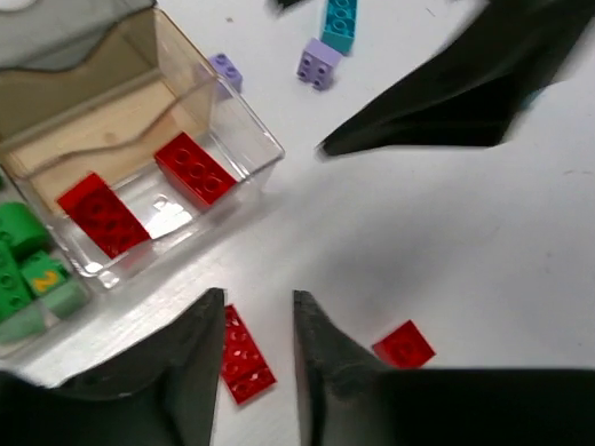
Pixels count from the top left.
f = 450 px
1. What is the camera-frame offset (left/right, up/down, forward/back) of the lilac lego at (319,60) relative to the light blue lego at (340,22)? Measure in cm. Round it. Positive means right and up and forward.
-2, -5, -4
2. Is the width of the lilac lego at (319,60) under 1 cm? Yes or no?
No.
